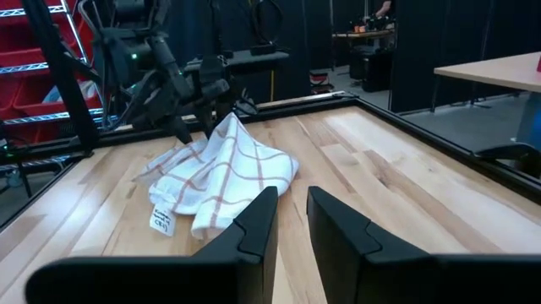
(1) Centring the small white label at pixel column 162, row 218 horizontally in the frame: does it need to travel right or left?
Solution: Right
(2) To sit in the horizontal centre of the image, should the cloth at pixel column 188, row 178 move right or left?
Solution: Right
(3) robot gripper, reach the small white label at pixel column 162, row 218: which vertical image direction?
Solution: Down
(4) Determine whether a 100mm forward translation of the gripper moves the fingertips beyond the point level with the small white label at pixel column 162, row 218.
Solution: Nope
